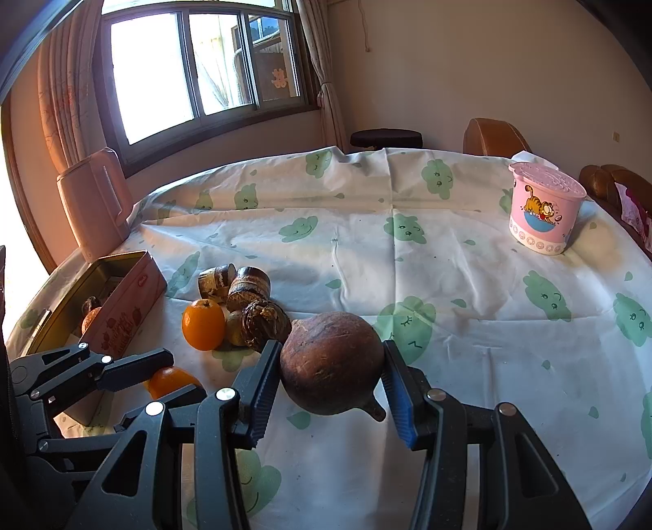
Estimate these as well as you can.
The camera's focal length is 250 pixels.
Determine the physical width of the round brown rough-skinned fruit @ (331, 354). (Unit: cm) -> 4.1 cm
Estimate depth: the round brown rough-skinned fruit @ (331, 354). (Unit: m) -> 0.090 m
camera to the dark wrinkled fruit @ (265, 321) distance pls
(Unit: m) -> 0.154 m
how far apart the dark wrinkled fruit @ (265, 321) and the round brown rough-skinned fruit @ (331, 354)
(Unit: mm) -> 76 mm
